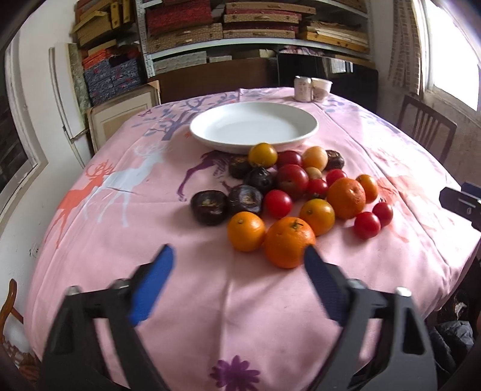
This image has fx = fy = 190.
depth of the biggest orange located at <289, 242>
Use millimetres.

138 mm

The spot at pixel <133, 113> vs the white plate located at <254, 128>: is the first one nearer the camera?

nope

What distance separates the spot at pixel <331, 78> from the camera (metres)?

1.065 m

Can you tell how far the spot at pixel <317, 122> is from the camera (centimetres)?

31.1 cm

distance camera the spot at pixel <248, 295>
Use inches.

5.3 in

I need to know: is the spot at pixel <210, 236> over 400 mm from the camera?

nope

